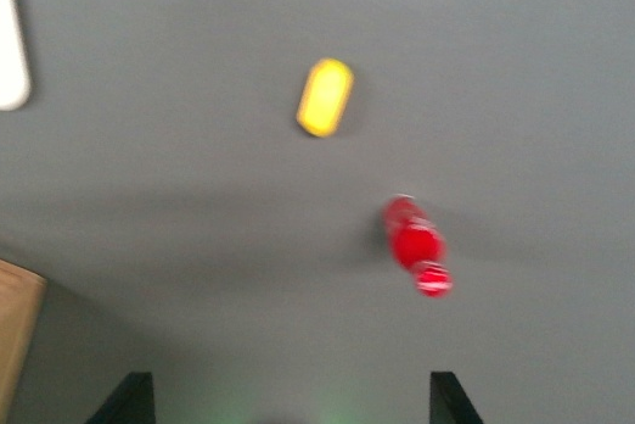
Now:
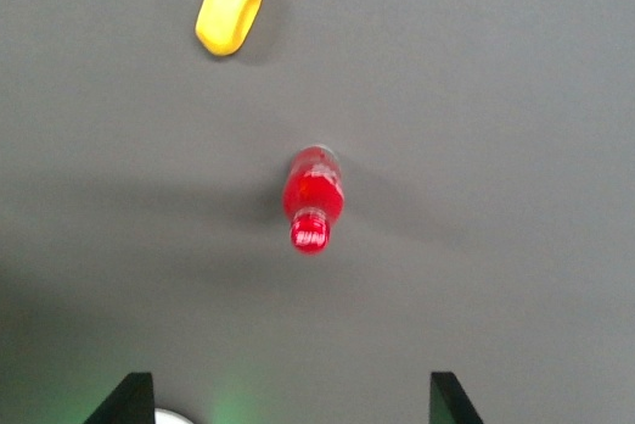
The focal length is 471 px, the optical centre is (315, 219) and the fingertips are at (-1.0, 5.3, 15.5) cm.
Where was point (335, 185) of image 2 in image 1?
[434, 234]
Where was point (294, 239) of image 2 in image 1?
[417, 285]
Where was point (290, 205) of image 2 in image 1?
[403, 255]
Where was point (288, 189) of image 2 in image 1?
[395, 240]
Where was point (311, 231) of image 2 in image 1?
[437, 281]
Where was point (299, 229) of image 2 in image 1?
[423, 279]
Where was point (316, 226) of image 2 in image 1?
[440, 275]
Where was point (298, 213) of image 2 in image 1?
[417, 265]
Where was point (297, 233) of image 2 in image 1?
[421, 281]
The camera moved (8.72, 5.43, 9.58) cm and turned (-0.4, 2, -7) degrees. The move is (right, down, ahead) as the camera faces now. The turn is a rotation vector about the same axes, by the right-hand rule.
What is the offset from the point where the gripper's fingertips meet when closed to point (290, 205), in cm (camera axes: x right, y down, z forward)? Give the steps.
Match in image 1: (403, 255)
Lens distortion: small
With the camera's turn undone = (403, 255) rotated by (0.4, -2, 7) degrees = (381, 261)
Parallax in x = 381 - 290 = 91 px
Pixels from centre = 381 - 315 = 66 px
Depth = (focal length · move right - pixels from centre · move ahead) / parallax = (471 · 8.72 - 66 · 9.58) / 91 = (4107.12 - 632.28) / 91 = 3474.84 / 91 = 38.2 cm
Right of the camera = (x - centre x) · depth / focal length = (290 - 315) · 38.2 / 471 = -2.0 cm
Down from the camera = (y - centre y) · depth / focal length = (205 - 219) · 38.2 / 471 = -1.1 cm
Offset = (right, down, depth) - fingertips = (-2.0, -1.1, 38.2) - (-1.0, 5.3, 15.5) = (-1.0, -6.4, 22.7) cm
Between the fingers? no
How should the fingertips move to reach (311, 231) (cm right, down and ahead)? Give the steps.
Match in image 1: (437, 281)
Lens distortion: small
With the camera's turn undone = (437, 281) rotated by (0.4, -2, 7) degrees = (411, 290)
Parallax in x = 411 - 311 = 100 px
Pixels from centre = 411 - 315 = 96 px
Depth = (focal length · move right - pixels from centre · move ahead) / parallax = (471 · 8.72 - 96 · 9.58) / 100 = (4107.12 - 919.68) / 100 = 3187.44 / 100 = 31.9 cm
Right of the camera = (x - centre x) · depth / focal length = (311 - 315) · 31.9 / 471 = -0.3 cm
Down from the camera = (y - centre y) · depth / focal length = (231 - 219) · 31.9 / 471 = 0.8 cm
Offset = (right, down, depth) - fingertips = (-0.3, 0.8, 31.9) - (-1.0, 5.3, 15.5) = (0.7, -4.5, 16.4) cm
Between the fingers? no
